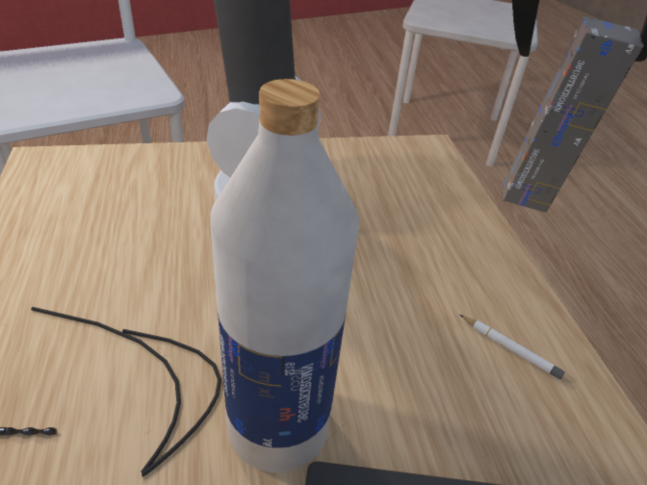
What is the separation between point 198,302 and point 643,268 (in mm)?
1524

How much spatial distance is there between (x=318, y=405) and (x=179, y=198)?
40.0 centimetres

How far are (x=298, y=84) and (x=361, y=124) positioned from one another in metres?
1.94

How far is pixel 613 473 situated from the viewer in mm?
460

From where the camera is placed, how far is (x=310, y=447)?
0.43m

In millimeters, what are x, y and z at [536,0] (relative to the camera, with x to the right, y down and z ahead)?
(179, -204, 452)

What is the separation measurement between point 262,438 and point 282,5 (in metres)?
0.40

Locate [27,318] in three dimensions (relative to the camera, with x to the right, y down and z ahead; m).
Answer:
(-0.295, 0.075, 0.541)

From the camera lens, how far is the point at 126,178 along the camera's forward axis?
72.9cm

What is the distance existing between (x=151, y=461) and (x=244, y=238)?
0.25 metres

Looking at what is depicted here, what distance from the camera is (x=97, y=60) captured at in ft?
4.51

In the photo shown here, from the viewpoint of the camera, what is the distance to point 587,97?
0.48 m

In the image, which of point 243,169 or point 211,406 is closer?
point 243,169

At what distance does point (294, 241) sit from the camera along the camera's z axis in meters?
0.28

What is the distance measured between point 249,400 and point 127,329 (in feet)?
0.69

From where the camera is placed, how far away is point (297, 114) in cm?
26.2

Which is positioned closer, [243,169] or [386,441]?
[243,169]

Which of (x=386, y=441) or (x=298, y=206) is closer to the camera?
(x=298, y=206)

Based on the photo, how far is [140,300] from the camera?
0.57m

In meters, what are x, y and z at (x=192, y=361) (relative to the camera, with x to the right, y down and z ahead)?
(-0.125, 0.113, 0.516)

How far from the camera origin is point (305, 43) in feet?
9.08
